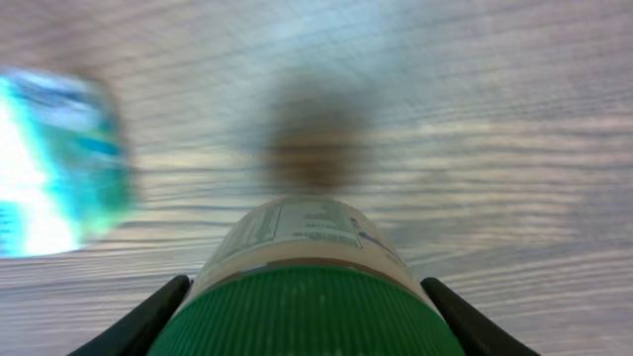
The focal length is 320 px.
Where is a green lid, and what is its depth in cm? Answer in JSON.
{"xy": [295, 311], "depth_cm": 5.6}
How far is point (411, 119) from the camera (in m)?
0.17
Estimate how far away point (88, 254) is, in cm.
19.2
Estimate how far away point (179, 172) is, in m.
0.18
